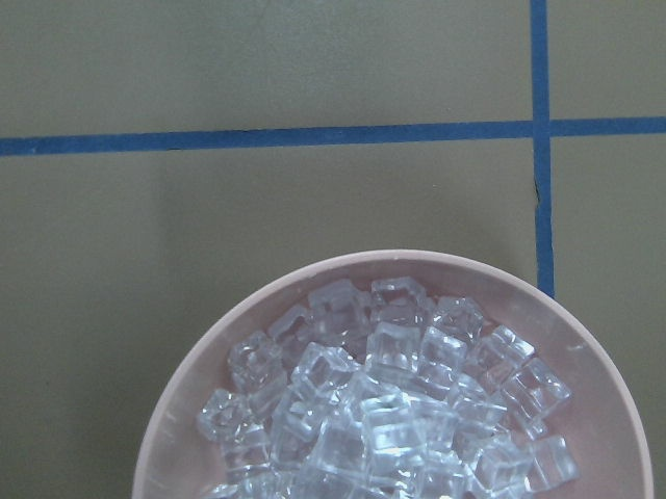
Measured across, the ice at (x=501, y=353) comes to 2.8 centimetres.
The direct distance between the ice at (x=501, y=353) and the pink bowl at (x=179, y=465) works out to 15.4 centimetres.
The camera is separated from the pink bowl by 20.8 centimetres.
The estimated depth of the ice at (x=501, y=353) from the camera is 23.0 centimetres.
